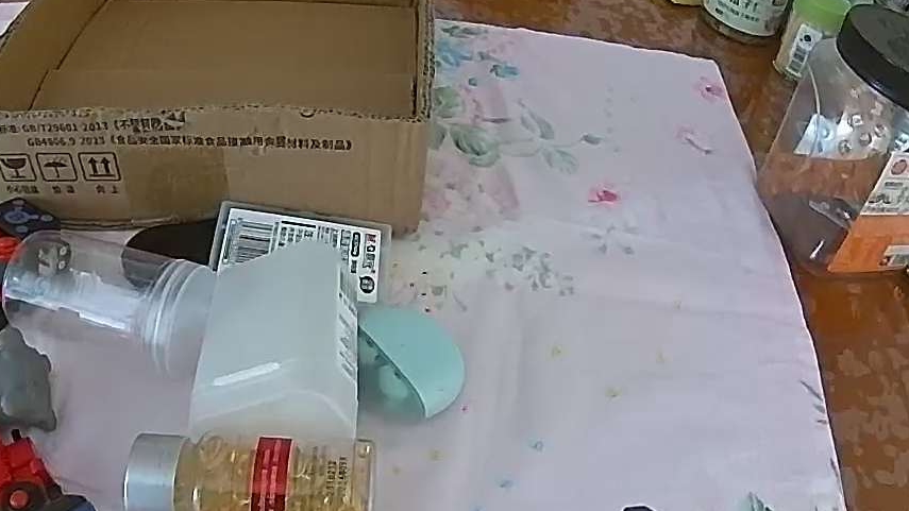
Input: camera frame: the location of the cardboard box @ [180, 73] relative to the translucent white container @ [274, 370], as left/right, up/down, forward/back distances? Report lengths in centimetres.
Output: Left by 8.3 cm; up by 18.0 cm; forward by 18.6 cm.
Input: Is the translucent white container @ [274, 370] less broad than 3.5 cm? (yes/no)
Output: No.
